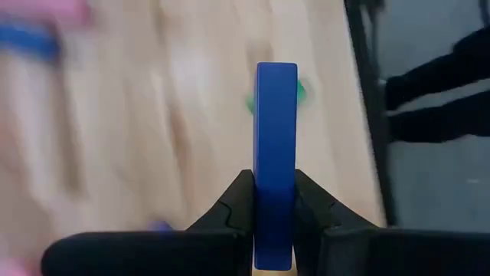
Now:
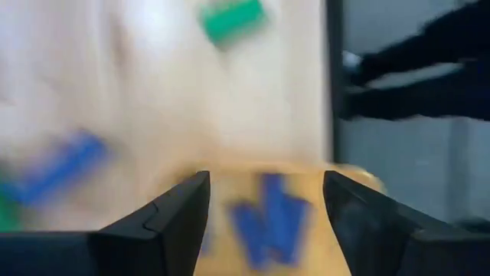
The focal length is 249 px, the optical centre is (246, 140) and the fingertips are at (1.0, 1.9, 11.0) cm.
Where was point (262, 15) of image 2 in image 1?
[304, 93]
